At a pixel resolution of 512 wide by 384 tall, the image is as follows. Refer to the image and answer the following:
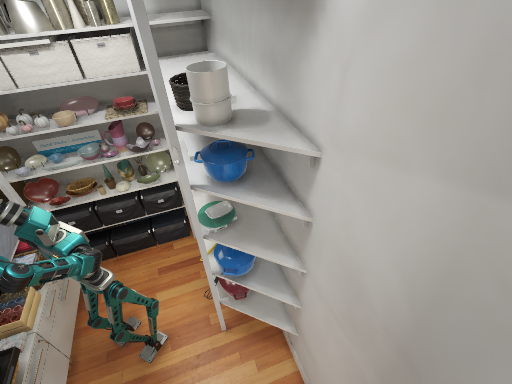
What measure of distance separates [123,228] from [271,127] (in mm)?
2331

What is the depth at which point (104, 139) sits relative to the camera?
7.061ft

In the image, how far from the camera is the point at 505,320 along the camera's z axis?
45.3 centimetres

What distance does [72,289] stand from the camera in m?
2.272

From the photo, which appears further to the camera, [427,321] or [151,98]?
[151,98]

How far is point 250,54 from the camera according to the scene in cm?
129.6

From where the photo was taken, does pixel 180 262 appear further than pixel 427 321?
Yes

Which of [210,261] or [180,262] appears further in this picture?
[180,262]

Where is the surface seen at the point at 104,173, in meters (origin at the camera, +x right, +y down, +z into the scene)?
(-1.411, -0.172, 2.560)

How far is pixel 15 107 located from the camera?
2.026 metres

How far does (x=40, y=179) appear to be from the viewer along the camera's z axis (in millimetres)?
2248

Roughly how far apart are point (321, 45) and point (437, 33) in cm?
35.5

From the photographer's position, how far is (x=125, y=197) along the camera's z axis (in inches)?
97.56

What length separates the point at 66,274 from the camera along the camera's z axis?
115.0 cm

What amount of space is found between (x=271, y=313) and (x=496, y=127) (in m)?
1.758

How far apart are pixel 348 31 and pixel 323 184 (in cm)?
45.7

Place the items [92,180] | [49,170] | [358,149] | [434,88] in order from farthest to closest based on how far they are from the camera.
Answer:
[92,180], [49,170], [358,149], [434,88]

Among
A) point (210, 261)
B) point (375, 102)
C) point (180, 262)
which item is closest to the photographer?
point (375, 102)

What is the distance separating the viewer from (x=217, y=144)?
124.3cm

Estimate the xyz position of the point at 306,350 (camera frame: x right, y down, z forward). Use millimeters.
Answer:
(307, 964, 1671)

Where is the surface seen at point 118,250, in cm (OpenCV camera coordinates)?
(-136.8, 58.2, 273.3)

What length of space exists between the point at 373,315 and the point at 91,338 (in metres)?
2.273

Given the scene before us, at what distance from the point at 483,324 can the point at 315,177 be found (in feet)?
1.957
